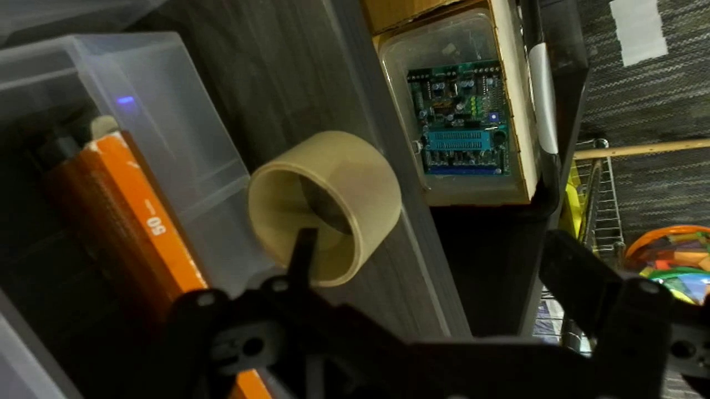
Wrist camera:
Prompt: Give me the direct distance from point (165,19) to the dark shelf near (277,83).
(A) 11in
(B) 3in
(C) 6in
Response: B

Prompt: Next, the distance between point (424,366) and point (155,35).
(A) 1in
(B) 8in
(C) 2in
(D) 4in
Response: B

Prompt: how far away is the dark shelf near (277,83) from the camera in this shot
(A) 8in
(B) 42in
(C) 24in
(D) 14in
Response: A

